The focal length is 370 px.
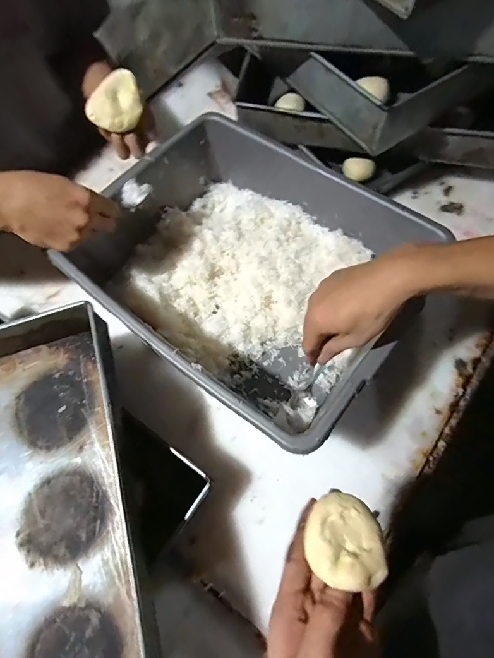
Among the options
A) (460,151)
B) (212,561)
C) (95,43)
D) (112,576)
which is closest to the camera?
(112,576)

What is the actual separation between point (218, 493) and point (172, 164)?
439 mm

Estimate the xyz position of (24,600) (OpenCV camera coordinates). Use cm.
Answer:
(-21.1, 25.9, 35.4)

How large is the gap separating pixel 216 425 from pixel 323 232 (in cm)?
30.3

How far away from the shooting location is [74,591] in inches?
13.96

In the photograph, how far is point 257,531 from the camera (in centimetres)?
42.2

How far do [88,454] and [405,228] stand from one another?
44.3cm

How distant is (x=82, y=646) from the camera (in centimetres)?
33.6

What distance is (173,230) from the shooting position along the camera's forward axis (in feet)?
1.78

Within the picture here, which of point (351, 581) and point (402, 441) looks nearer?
point (351, 581)

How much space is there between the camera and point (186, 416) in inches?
18.19

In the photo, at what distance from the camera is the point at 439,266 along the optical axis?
291 mm

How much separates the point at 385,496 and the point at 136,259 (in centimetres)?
44.1

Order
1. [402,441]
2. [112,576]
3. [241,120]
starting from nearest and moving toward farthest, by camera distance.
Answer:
[112,576] < [402,441] < [241,120]

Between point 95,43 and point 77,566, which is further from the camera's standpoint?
point 95,43

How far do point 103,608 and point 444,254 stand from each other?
17.11 inches

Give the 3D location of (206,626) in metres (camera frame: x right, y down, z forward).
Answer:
(-0.043, 0.311, 0.390)

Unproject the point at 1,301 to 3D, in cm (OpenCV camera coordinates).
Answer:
(-37.0, -4.1, 56.1)

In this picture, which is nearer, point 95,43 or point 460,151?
point 460,151

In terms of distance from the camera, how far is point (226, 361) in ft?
1.59

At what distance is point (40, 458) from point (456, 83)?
0.70 metres

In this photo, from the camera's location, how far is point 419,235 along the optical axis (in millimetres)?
435

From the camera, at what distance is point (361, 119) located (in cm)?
46.1
